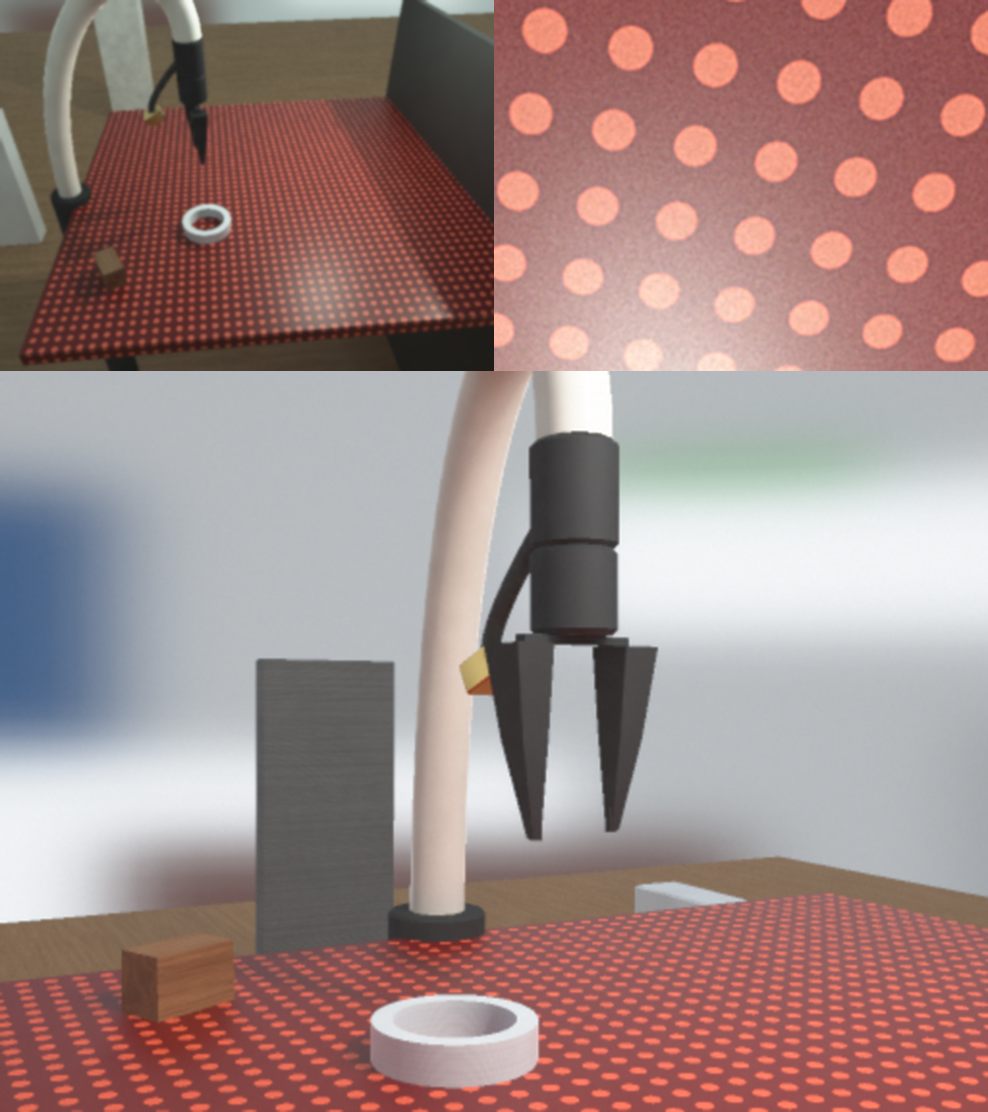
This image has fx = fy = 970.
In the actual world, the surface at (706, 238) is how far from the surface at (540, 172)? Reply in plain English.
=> About 4.5cm apart.
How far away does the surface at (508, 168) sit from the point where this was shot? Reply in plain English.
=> The surface at (508, 168) sits about 23.2cm away.
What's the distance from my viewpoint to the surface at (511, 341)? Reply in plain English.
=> It's about 24.9cm away.
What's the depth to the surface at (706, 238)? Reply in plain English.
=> 24.5cm.
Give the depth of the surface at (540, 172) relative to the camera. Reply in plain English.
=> It's roughly 23.3cm from the lens.
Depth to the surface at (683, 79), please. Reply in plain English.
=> The depth is 22.9cm.
